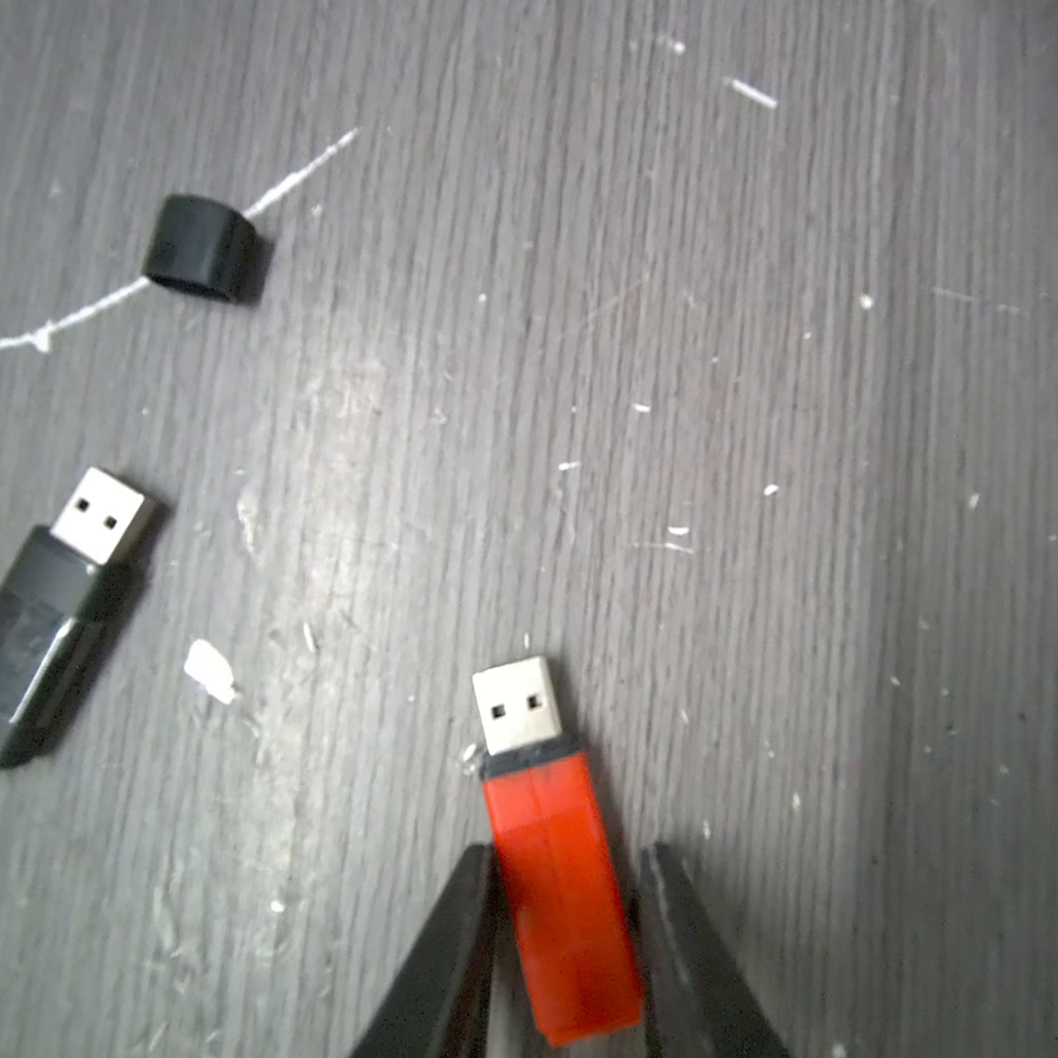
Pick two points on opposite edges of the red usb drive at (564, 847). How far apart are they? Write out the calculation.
Actual span ≈ 1.7 cm
Endpoints: (499, 862), (608, 837)
Span in the image = √((608 - 499)² + (862 - 837)²) = 112 px
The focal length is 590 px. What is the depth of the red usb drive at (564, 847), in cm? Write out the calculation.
Distance from the camera = focal length × actual span / span in the image = 590 × 1.7 / 112 = 9.0 cm
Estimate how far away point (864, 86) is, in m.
0.109
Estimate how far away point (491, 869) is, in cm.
9.1
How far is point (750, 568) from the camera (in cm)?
10.1
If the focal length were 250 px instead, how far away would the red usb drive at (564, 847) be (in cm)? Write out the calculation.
Distance from the camera = focal length × actual span / span in the image = 250 × 1.7 / 112 = 3.8 cm
